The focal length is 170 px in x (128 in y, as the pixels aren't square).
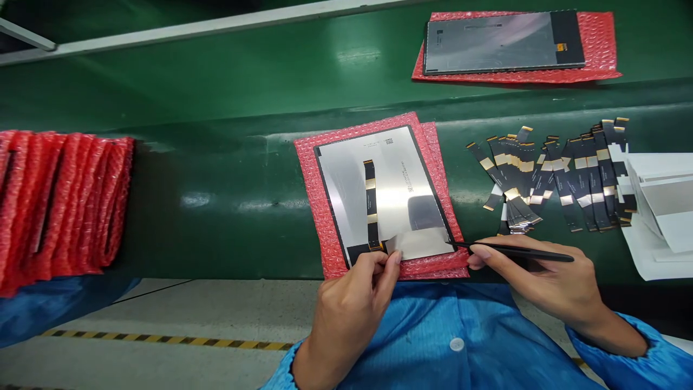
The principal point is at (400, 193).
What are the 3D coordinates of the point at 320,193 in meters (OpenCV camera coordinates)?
(-0.116, 0.000, 0.245)

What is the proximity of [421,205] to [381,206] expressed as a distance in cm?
5.4

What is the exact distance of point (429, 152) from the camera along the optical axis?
239mm

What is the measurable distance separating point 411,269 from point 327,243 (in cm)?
12.3

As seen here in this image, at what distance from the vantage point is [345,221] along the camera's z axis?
0.768ft

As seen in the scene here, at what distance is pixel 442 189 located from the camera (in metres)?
0.23

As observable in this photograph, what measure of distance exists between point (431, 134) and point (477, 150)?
0.237 feet

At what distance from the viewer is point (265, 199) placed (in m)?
0.27

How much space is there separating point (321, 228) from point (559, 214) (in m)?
0.32

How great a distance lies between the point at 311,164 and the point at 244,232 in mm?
176

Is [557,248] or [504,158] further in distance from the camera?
[504,158]

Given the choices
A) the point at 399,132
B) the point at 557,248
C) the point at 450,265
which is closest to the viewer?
the point at 557,248

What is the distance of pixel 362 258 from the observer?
18.1 cm

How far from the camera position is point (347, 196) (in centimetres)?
23.8

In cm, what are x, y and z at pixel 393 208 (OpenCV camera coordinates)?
(-0.9, 2.7, 22.8)

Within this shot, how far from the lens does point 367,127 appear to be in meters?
0.25

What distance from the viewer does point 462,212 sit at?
0.23 m

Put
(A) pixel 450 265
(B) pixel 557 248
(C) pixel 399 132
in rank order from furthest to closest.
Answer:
(C) pixel 399 132, (A) pixel 450 265, (B) pixel 557 248

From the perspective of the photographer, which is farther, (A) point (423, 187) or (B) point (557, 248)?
(A) point (423, 187)

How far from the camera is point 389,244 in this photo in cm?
20.9

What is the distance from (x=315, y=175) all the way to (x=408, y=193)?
142mm

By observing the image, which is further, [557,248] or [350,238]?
[350,238]

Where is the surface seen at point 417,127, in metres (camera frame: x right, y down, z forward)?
(0.025, -0.126, 0.242)
